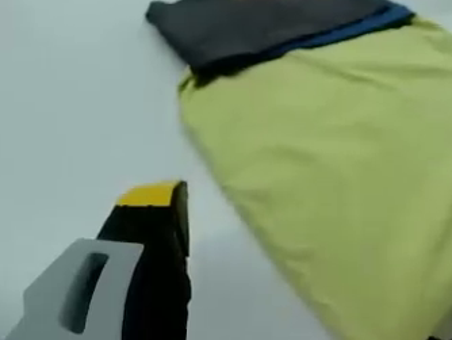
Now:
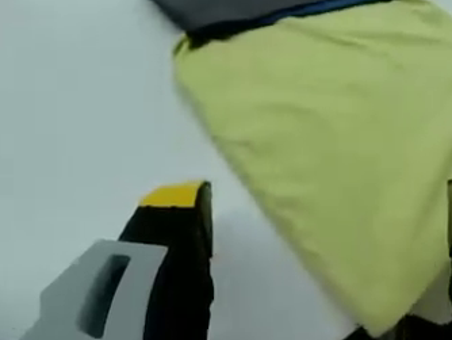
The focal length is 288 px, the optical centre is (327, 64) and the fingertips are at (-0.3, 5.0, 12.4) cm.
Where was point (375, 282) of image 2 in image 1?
[383, 325]
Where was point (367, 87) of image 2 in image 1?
[378, 127]
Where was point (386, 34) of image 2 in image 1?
[397, 66]
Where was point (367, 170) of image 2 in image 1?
[378, 216]
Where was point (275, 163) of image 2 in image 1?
[286, 214]
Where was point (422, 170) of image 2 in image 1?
[434, 208]
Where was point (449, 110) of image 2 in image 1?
out of view
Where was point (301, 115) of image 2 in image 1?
[310, 161]
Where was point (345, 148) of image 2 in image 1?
[356, 195]
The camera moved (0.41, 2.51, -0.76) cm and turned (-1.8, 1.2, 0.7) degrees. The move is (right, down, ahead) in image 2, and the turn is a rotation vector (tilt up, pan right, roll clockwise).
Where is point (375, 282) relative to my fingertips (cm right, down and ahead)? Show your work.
In image 1: (383, 325)
Lens distortion: too large to triangulate
Depth by eye ≈ 11.4 cm
Right of the camera ≈ 2.4 cm
Down from the camera ≈ 11.1 cm
From the fingertips = (right, down, depth) - fingertips = (2.4, 11.1, 11.4) - (-0.3, 5.0, 12.4) = (2.7, 6.1, -1.0) cm
Between the fingers? no
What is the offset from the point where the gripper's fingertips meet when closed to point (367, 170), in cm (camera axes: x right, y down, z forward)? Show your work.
In image 1: (378, 216)
Lens distortion: too large to triangulate
Depth by eye ≈ 17.2 cm
Right of the camera ≈ 2.5 cm
Down from the camera ≈ 6.7 cm
From the fingertips = (right, down, depth) - fingertips = (2.5, 6.7, 17.2) - (-0.3, 5.0, 12.4) = (2.8, 1.7, 4.8) cm
Between the fingers? no
